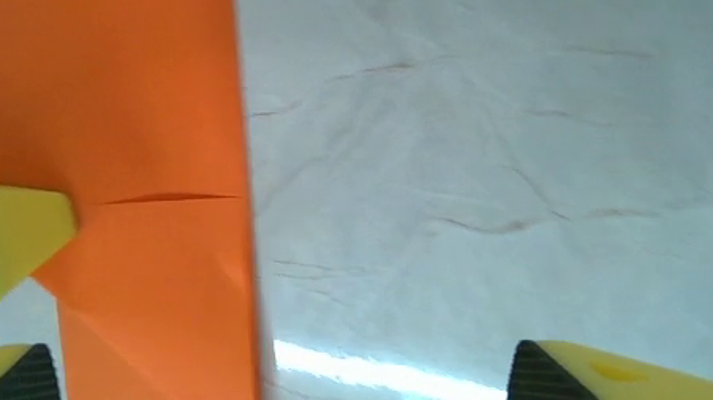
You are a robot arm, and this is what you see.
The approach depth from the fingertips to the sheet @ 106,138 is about 13 cm.
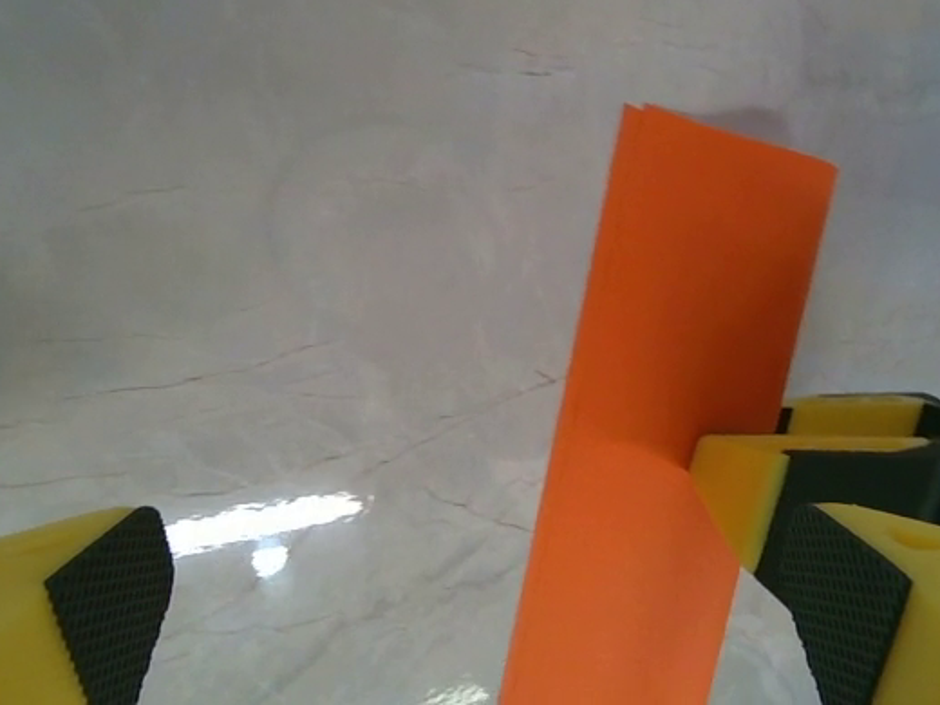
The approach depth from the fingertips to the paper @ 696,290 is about 13 cm.
